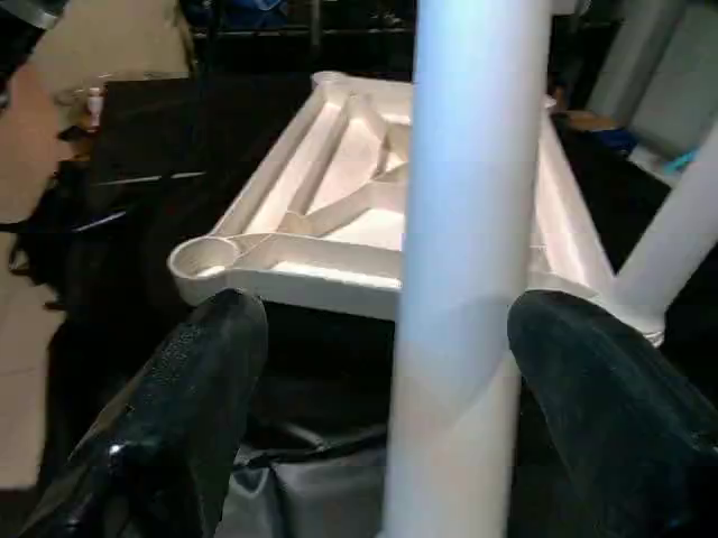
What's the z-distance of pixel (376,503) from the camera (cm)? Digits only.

25.7

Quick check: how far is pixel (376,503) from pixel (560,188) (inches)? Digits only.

15.9

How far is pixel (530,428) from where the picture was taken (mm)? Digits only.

301

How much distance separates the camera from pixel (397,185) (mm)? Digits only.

474

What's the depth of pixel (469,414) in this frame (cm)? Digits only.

12.7

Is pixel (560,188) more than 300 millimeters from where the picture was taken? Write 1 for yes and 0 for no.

1

